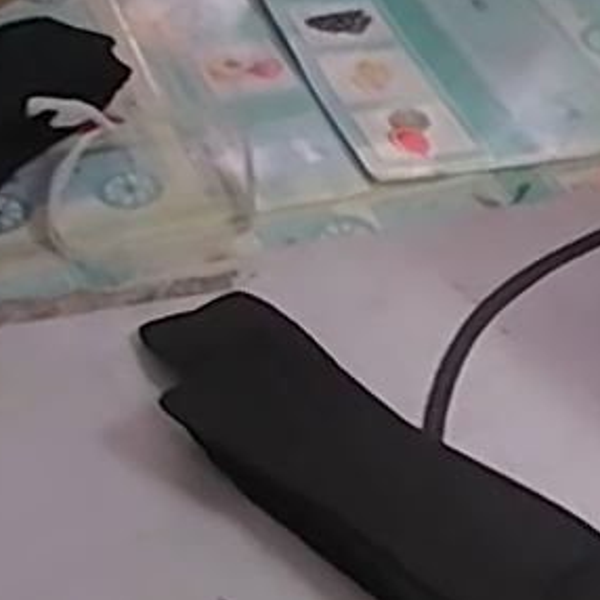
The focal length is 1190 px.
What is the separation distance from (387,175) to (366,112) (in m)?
0.072

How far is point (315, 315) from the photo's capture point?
0.664m

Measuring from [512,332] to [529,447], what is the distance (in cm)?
9.1

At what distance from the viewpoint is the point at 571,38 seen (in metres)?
0.882

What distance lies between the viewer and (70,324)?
25.77 inches

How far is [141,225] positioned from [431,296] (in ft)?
0.592

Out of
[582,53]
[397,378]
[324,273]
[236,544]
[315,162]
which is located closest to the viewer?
[236,544]

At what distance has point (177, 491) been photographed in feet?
1.831

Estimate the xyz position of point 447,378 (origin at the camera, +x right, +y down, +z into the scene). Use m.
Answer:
(0.077, 0.041, 0.615)

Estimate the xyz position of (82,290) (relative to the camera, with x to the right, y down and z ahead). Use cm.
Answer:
(-12.1, -0.5, 66.8)

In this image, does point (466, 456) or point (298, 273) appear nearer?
point (466, 456)

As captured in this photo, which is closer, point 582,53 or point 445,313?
point 445,313

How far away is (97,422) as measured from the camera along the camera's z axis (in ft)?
1.932

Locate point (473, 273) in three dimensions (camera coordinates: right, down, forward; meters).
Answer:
(0.098, -0.015, 0.676)

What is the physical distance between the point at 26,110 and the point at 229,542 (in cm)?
30.1

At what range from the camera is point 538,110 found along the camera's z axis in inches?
33.25

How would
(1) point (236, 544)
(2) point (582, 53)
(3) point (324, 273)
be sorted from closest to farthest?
(1) point (236, 544), (3) point (324, 273), (2) point (582, 53)

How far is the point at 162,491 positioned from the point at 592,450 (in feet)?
0.682

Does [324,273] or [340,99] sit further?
[340,99]

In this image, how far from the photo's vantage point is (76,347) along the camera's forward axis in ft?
2.086

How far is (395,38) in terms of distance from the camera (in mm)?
885

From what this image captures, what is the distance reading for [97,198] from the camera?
742 mm

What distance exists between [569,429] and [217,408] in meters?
0.174
